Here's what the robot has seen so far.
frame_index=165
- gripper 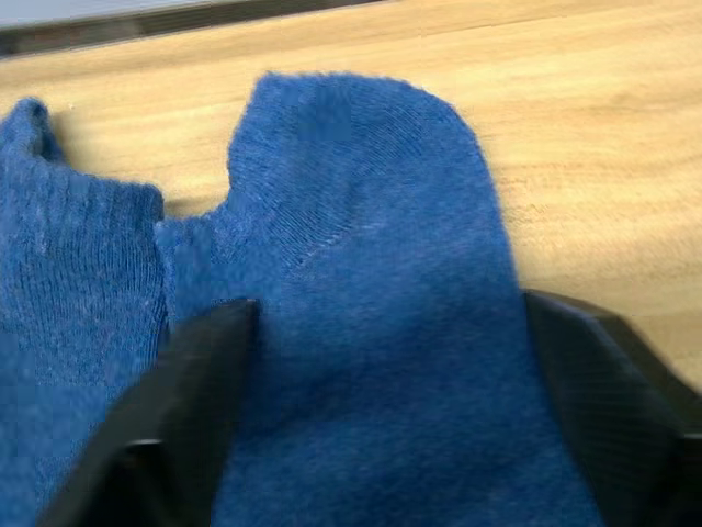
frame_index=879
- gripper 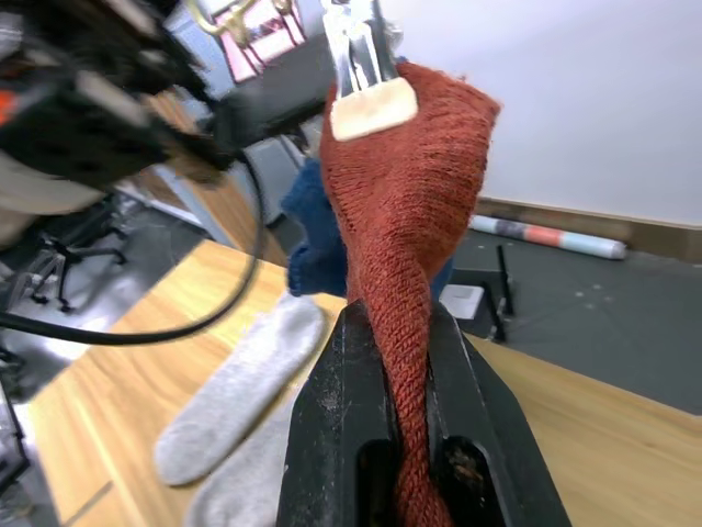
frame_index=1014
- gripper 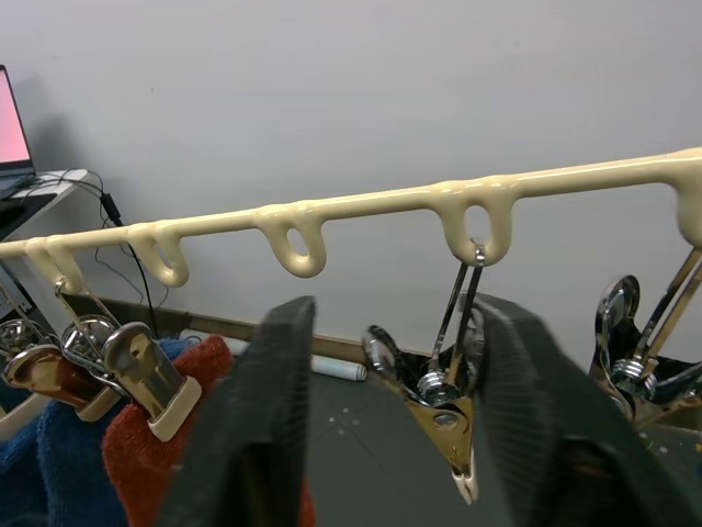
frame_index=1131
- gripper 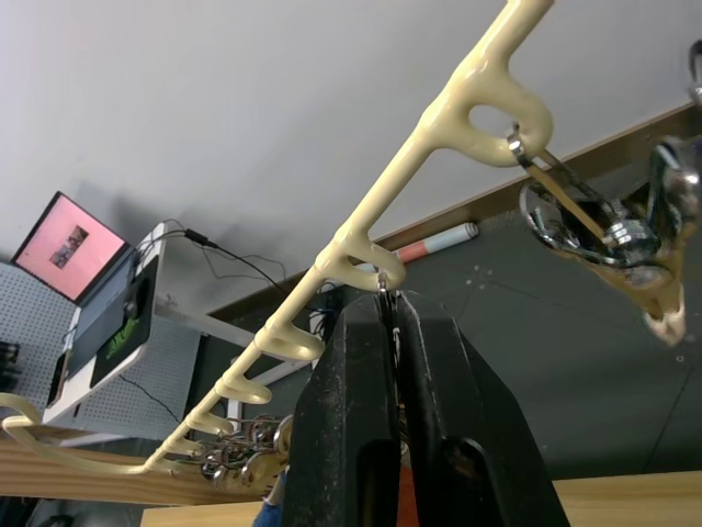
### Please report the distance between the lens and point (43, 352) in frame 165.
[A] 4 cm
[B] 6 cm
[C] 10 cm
C

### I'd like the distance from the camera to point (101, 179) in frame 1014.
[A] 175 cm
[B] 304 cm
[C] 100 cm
C

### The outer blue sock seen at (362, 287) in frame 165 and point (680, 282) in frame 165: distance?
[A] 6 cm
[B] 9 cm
B

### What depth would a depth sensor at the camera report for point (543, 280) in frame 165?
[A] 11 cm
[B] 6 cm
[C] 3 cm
A

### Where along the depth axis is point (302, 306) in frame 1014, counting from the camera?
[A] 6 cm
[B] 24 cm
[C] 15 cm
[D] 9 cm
D

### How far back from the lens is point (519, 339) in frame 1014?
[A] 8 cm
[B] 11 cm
A

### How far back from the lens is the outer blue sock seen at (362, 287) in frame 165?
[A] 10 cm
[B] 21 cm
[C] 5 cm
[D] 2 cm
A

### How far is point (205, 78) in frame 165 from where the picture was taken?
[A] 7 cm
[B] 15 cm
B

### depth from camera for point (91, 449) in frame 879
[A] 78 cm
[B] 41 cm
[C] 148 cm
B

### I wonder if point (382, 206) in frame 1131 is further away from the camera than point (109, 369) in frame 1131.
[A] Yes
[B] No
B

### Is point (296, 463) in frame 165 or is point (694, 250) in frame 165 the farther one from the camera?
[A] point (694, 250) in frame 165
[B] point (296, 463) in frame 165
A

